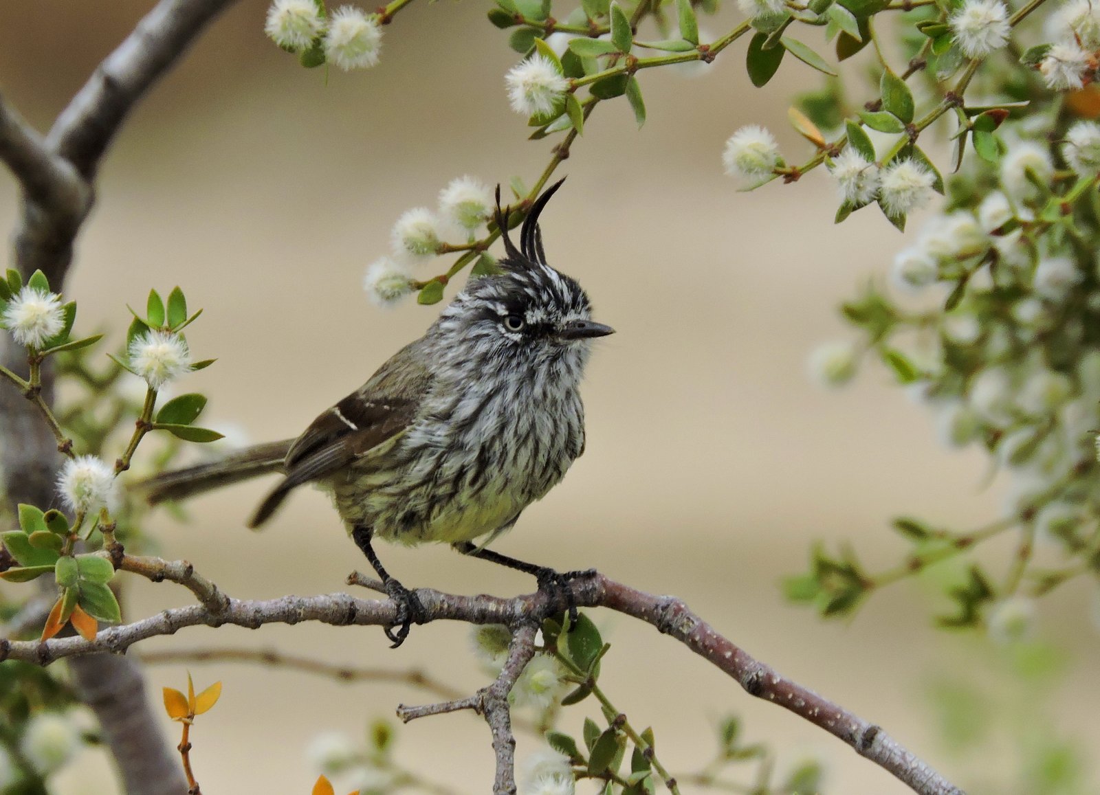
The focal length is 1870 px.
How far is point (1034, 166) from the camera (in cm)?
26.8
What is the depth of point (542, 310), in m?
0.35
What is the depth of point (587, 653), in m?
0.26
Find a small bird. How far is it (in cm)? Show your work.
Pixel: (445, 422)
Edges: (251, 525), (591, 310)
Size in pixels = √((591 - 251)² + (525 - 310)²) = 402 px
Actual size ≈ 7.6 cm
Distance = focal length · actual size / size in pixels = 1870 · 7.6 / 402 = 35.4 cm
